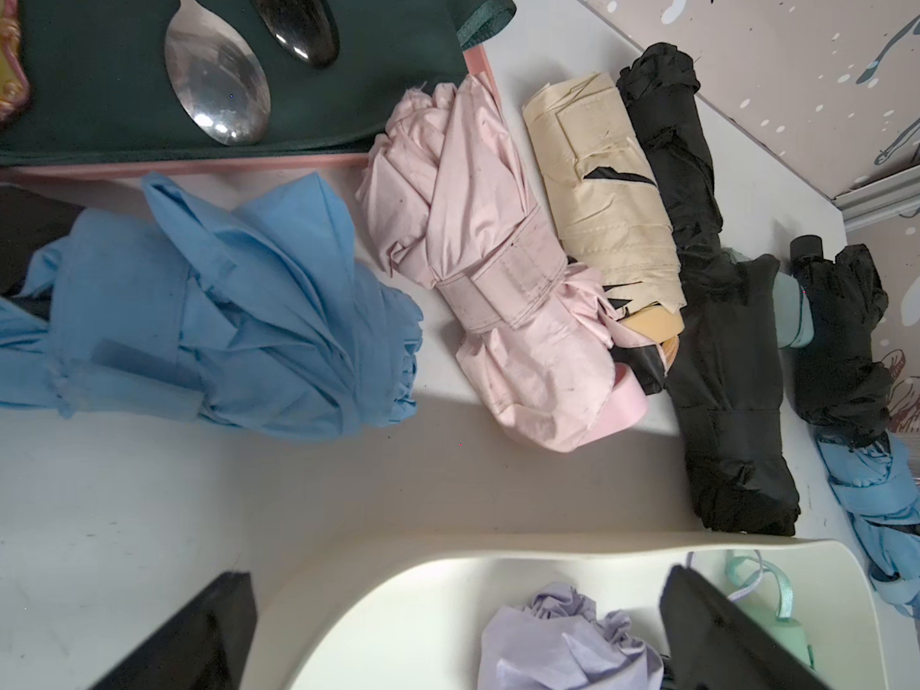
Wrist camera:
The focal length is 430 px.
<question>Is it the flat pink tray near (186, 168) or the dark green cloth near (83, 68) that's closer to the gripper fingers? Format: JSON</question>
<answer>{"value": "flat pink tray"}</answer>
